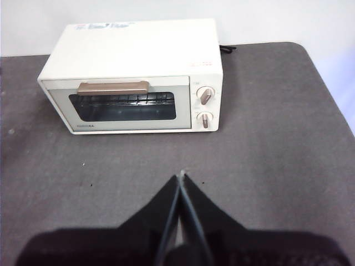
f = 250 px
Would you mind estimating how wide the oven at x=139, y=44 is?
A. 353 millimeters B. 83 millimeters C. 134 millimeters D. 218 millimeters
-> A
